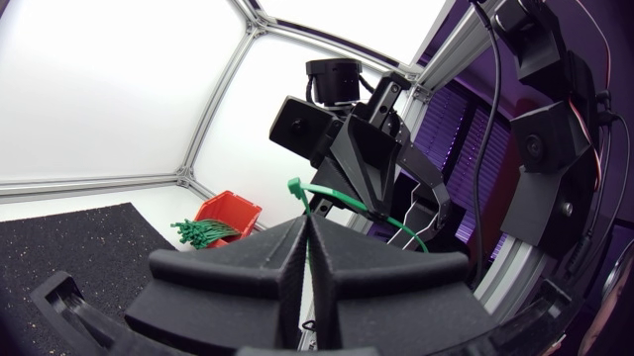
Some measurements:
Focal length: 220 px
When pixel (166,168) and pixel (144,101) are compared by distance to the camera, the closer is pixel (144,101).
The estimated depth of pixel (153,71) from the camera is 53 centimeters.
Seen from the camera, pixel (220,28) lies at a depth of 69 centimeters.
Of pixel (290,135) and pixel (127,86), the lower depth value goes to pixel (290,135).
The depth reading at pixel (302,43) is 82 centimeters.
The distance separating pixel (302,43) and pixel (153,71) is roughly 58 centimeters.
